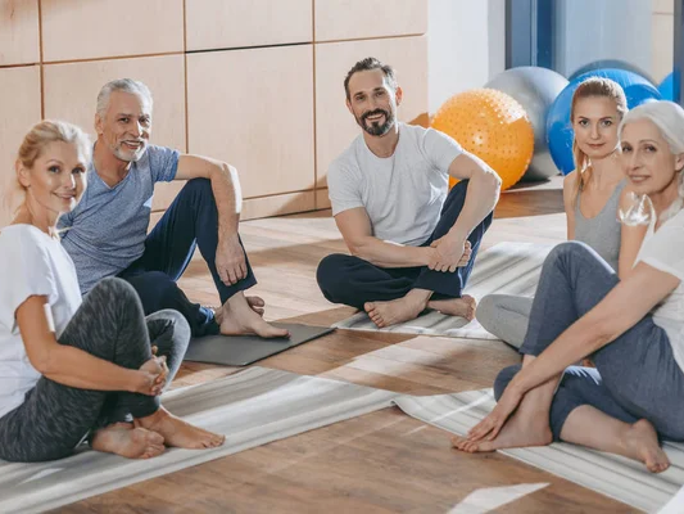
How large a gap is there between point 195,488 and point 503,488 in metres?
0.65

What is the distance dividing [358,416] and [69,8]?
2.73 metres

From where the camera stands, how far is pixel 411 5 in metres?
6.34

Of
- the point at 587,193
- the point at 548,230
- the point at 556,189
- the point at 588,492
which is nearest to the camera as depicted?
the point at 588,492

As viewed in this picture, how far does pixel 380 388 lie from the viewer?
3310mm

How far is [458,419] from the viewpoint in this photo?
9.89 feet

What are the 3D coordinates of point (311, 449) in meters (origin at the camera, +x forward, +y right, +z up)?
(2.87, -0.07, -0.44)

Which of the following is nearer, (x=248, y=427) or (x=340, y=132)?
(x=248, y=427)

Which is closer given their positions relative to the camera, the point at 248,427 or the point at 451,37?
the point at 248,427

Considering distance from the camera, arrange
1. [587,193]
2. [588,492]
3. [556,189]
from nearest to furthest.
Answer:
1. [588,492]
2. [587,193]
3. [556,189]

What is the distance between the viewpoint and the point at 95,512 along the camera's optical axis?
252 cm

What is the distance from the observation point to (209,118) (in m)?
5.65

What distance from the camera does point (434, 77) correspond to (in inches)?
271

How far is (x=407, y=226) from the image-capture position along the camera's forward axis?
13.3 ft

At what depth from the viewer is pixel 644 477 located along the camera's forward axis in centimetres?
261

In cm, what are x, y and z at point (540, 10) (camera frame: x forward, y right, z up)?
(727, 116, 144)

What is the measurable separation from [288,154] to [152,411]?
3308 millimetres

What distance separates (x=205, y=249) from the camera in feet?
12.5

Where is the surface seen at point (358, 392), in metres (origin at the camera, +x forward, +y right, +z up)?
(3.27, 0.04, -0.36)

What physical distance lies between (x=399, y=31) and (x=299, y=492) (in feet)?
13.4

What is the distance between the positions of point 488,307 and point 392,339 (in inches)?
12.7

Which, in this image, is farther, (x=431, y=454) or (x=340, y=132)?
(x=340, y=132)

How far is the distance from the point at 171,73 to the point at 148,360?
9.91 feet
